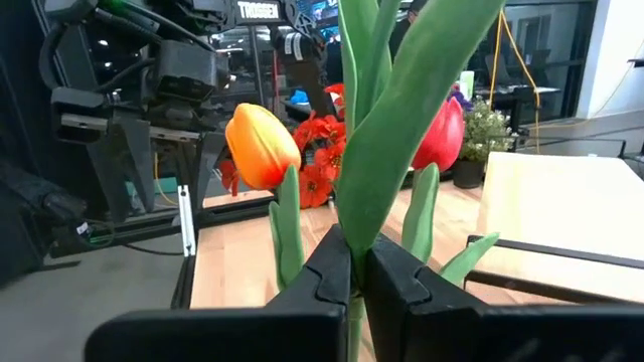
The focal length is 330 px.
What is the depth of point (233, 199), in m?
0.850
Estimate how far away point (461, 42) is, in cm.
7.4
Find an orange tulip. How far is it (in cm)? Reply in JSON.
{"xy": [263, 146], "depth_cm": 16.1}
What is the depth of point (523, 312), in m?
0.035
